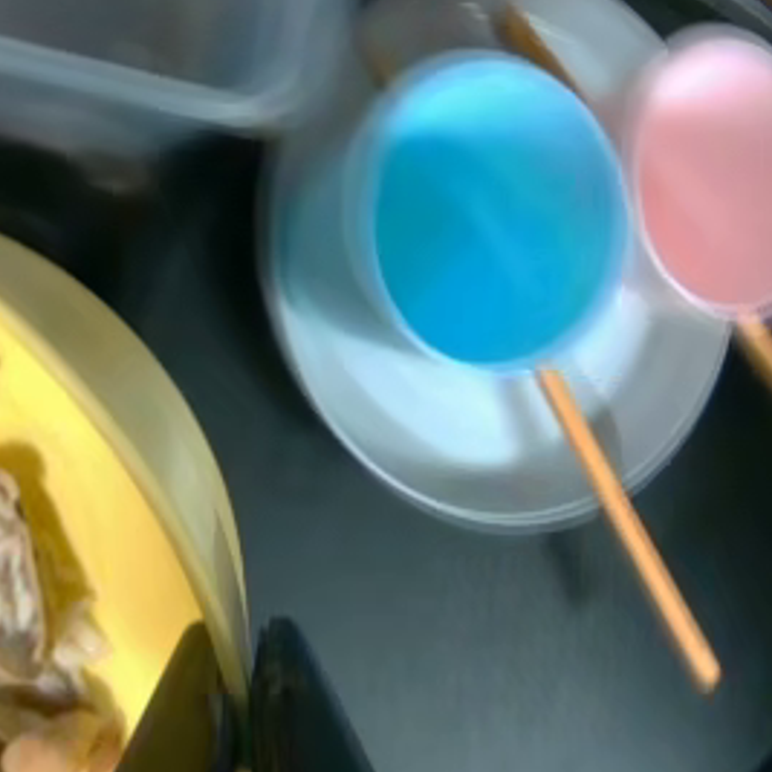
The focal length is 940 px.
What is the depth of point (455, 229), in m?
0.261
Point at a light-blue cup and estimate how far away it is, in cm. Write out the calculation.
Location: (461, 252)
Edges: (359, 125), (585, 328)
Size in pixels = sqrt((585 - 359)**2 + (328 - 125)**2) = 304 px
Physical size ~ 7.6 cm
Distance from the camera = focal length * physical size / size in pixels = 940 * 7.6 / 304 = 23.5 cm
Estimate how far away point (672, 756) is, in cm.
35.6
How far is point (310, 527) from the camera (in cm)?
30.7
